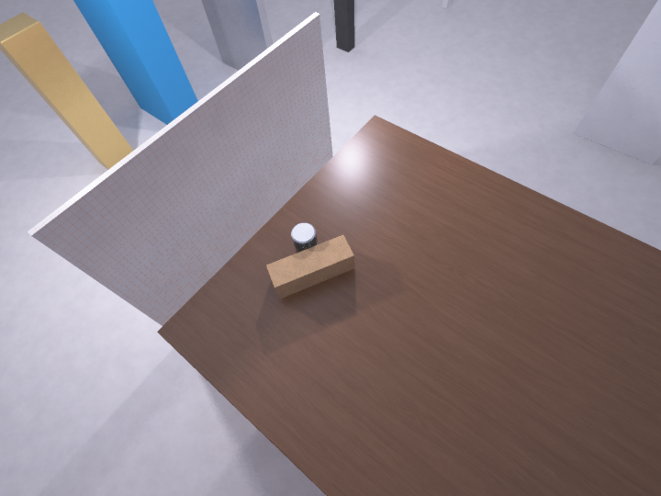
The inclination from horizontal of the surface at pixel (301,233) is 0°.
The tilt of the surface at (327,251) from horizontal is 0°.
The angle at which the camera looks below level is 60°.
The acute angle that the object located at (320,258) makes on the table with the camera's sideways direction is 23°.
